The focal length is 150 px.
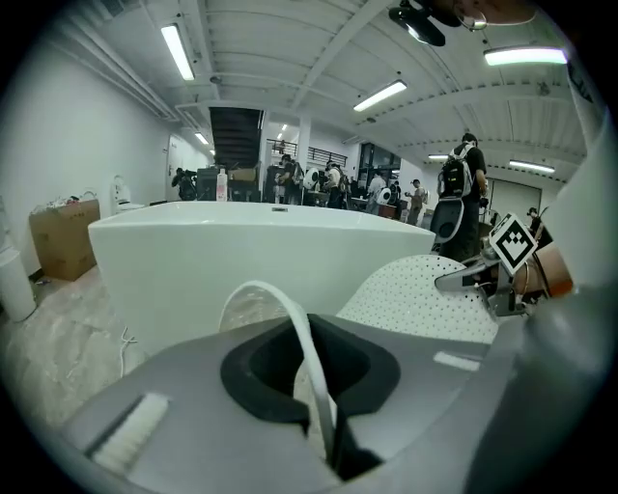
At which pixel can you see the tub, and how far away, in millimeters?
(261, 265), 404 millimeters

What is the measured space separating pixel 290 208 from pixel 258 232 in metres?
0.708

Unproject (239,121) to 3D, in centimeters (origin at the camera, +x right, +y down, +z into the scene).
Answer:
(-179.0, -329.7, 295.0)

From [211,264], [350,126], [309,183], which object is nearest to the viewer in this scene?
[211,264]

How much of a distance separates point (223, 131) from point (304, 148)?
2369 millimetres

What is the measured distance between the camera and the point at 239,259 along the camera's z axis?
1.231ft

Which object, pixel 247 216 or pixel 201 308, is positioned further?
pixel 247 216

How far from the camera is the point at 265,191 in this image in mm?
3543

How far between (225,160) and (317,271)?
5.110 meters

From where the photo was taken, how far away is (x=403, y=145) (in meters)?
3.849

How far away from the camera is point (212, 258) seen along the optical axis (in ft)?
1.155

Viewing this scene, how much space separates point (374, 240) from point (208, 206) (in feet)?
3.216

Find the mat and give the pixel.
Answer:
(425, 294)

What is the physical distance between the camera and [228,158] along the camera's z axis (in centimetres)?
384.8

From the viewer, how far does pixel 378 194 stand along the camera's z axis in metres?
3.194

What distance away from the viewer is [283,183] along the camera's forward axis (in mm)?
2713

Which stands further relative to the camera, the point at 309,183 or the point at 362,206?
the point at 362,206

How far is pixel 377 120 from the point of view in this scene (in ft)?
9.227

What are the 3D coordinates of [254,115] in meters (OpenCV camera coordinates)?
(-1.391, -3.414, 2.931)
